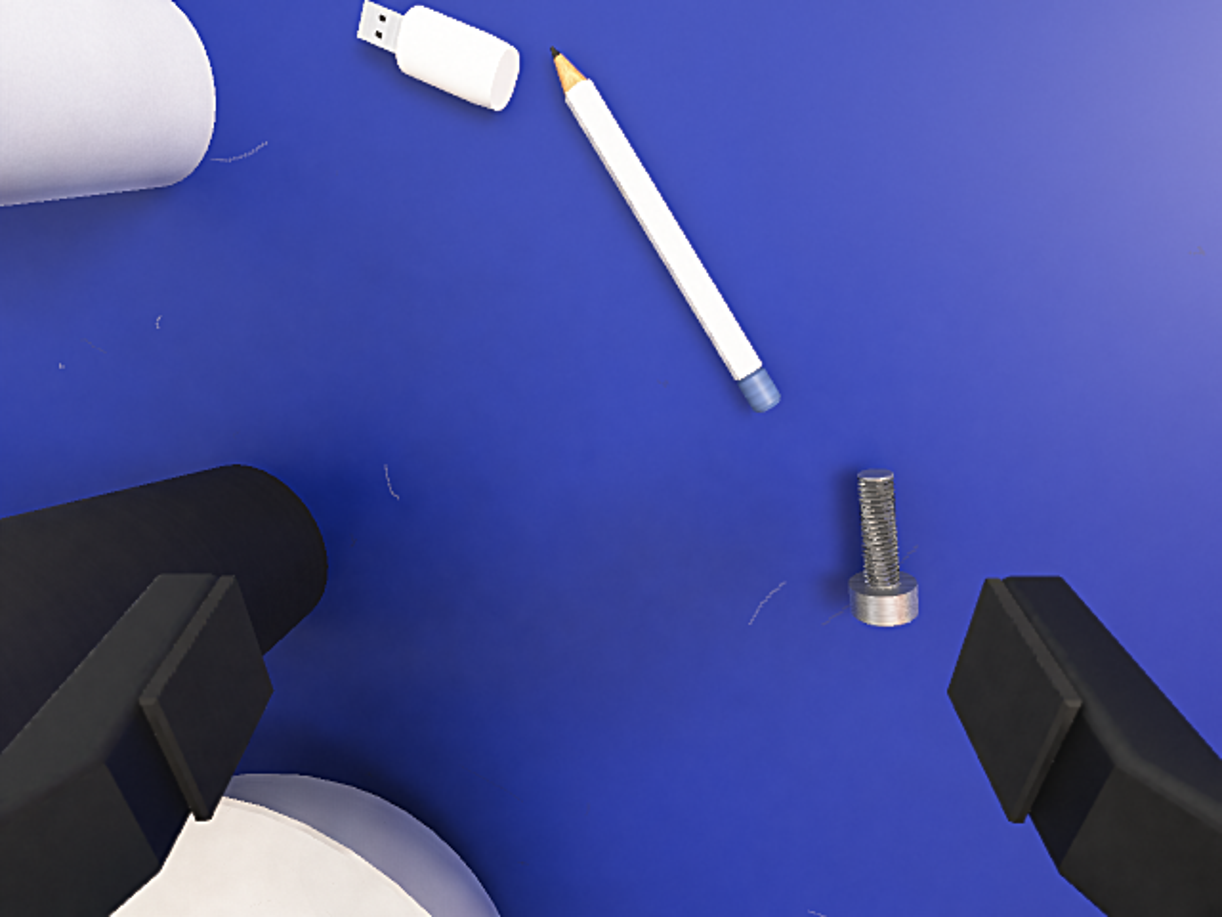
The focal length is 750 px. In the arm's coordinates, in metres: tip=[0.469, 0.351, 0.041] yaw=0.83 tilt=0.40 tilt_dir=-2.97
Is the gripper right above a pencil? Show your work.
Pencil: at (667, 235)
Going straight down, the gripper lands at: (729, 445)
Error right in the image ≈ -0.015 m
Error up in the image ≈ 0.050 m
Image right, in the arm's axes = (cos(yaw), sin(yaw)) = (cos(0.83), sin(0.83)) = (0.675, 0.738)
Image up, in the arm's axes = (-sin(yaw), cos(yaw)) = (-0.738, 0.675)
Move = error right * image right + error up * image up = -0.015 * (0.675, 0.738) + 0.050 * (-0.738, 0.675) = (-0.047, 0.023) m
New position = tip + move = (0.469, 0.351) + (-0.047, 0.023) = (0.422, 0.374) m
Length of the move = sqrt((-0.047)^2 + 0.023^2) = 0.052 m
Lined up (within 0.02 m)? 0.052 >= 0.02, so no
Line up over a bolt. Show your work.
Bolt: at (881, 577)
Going straight down, the gripper lands at: (729, 445)
Error right in the image ≈ 0.038 m
Error up in the image ≈ -0.025 m
Image right, in the arm's axes = (cos(yaw), sin(yaw)) = (cos(0.83), sin(0.83)) = (0.675, 0.738)
Image up, in the arm's axes = (-sin(yaw), cos(yaw)) = (-0.738, 0.675)
Move = error right * image right + error up * image up = 0.038 * (0.675, 0.738) + (-0.025) * (-0.738, 0.675) = (0.044, 0.011) m
New position = tip + move = (0.469, 0.351) + (0.044, 0.011) = (0.513, 0.362) m
Length of the move = sqrt(0.044^2 + 0.011^2) = 0.045 m
Lined up already (within 0.02 m)? 0.045 >= 0.02, so no
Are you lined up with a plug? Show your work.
Plug: at (445, 52)
Going straight down, the gripper lands at: (729, 445)
Error right in the image ≈ -0.066 m
Error up in the image ≈ 0.089 m
Image right, in the arm's axes = (cos(yaw), sin(yaw)) = (cos(0.83), sin(0.83)) = (0.675, 0.738)
Image up, in the arm's axes = (-sin(yaw), cos(yaw)) = (-0.738, 0.675)
Move = error right * image right + error up * image up = -0.066 * (0.675, 0.738) + 0.089 * (-0.738, 0.675) = (-0.110, 0.011) m
New position = tip + move = (0.469, 0.351) + (-0.110, 0.011) = (0.359, 0.362) m
Length of the move = sqrt((-0.110)^2 + 0.011^2) = 0.111 m
Lined up (within 0.02 m)? 0.111 >= 0.02, so no
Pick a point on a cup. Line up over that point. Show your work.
Cup: at (132, 543)
Going straight down, the gripper lands at: (729, 445)
Error right in the image ≈ -0.133 m
Error up in the image ≈ -0.022 m
Image right, in the arm's axes = (cos(yaw), sin(yaw)) = (cos(0.83), sin(0.83)) = (0.675, 0.738)
Image up, in the arm's axes = (-sin(yaw), cos(yaw)) = (-0.738, 0.675)
Move = error right * image right + error up * image up = -0.133 * (0.675, 0.738) + (-0.022) * (-0.738, 0.675) = (-0.074, -0.113) m
New position = tip + move = (0.469, 0.351) + (-0.074, -0.113) = (0.395, 0.238) m
Length of the move = sqrt((-0.074)^2 + (-0.113)^2) = 0.135 m
Lined up already (within 0.02 m)? 0.135 >= 0.02, so no
